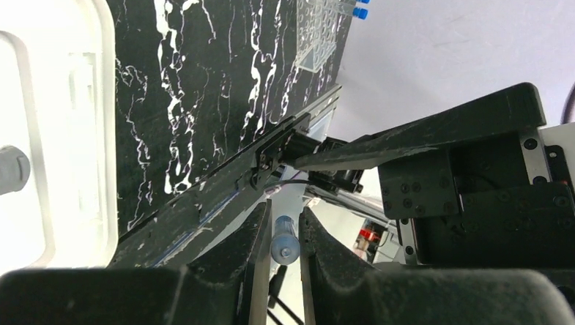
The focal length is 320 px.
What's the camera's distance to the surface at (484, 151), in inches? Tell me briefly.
7.1 inches, roughly.
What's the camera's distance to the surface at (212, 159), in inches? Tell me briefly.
14.7 inches, roughly.
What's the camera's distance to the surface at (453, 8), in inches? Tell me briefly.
23.7 inches, roughly.
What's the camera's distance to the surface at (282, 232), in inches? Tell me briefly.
5.1 inches, roughly.
